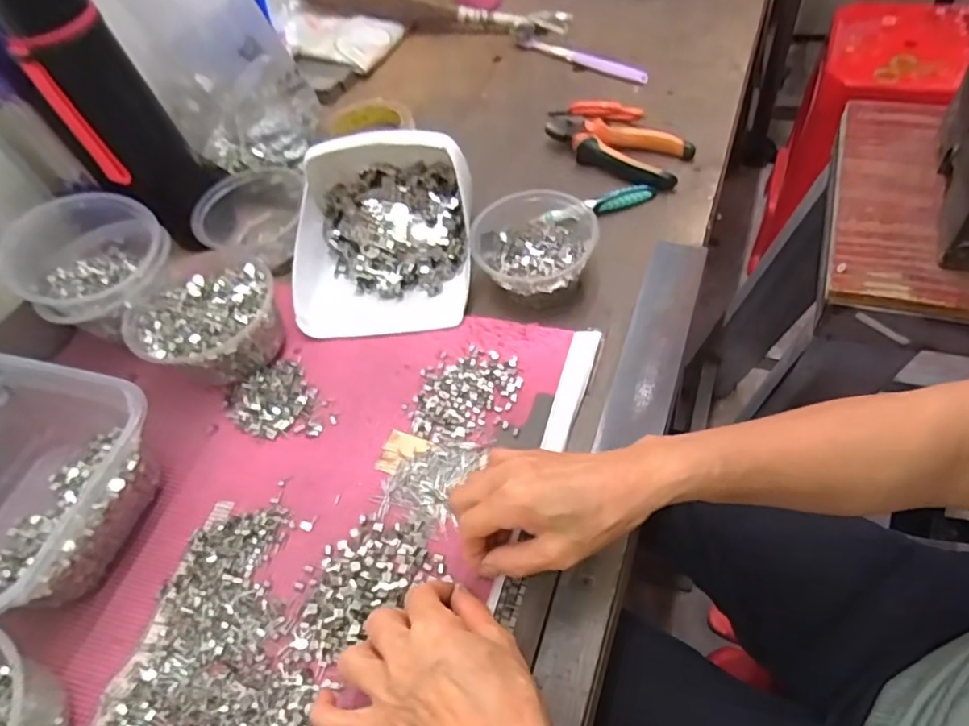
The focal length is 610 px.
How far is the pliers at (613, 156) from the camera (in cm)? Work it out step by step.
Opposite edges: (553, 139), (671, 173)
Real span across the line of sight ≈ 12.3 cm
Span in pixels = √((671 - 553)² + (173 - 139)²) = 123 px
Depth = focal length · real span / span in pixels = 610 · 12.3 / 123 = 61.0 cm
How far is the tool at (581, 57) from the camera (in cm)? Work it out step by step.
Opposite edges: (516, 40), (647, 80)
Real span across the line of sight ≈ 16.1 cm
Span in pixels = √((647 - 516)² + (80 - 40)²) = 137 px
Depth = focal length · real span / span in pixels = 610 · 16.1 / 137 = 71.7 cm
